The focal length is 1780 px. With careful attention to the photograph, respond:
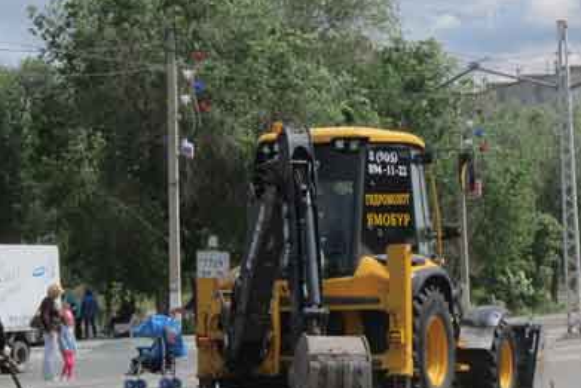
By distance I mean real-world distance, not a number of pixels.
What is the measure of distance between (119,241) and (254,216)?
4346 centimetres

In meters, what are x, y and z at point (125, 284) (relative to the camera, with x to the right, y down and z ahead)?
(-6.00, 3.30, 64.82)

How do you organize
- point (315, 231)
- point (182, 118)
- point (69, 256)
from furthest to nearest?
1. point (69, 256)
2. point (182, 118)
3. point (315, 231)

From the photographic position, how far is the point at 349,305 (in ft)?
62.6

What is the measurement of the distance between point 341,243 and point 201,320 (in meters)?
1.77

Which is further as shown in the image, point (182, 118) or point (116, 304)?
point (116, 304)

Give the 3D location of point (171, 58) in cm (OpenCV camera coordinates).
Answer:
(-316, -359, 4752)

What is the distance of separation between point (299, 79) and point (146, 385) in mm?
36803

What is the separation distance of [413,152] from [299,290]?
2609 mm

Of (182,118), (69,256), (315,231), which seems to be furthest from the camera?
(69,256)

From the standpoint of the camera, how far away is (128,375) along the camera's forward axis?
98.6 ft

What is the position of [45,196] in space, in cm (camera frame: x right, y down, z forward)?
(-886, 10, 6441)

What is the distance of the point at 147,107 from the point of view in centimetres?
6236

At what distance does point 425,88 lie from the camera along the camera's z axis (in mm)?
80146

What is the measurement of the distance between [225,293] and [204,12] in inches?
1710

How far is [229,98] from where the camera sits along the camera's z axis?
203 feet

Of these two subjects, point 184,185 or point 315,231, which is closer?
point 315,231

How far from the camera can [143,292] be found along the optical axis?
64759 mm

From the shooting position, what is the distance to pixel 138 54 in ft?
203

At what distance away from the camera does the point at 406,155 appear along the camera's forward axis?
20.2 metres

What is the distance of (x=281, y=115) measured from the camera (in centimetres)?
6271

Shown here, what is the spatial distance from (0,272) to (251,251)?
28300mm

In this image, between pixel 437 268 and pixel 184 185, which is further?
pixel 184 185
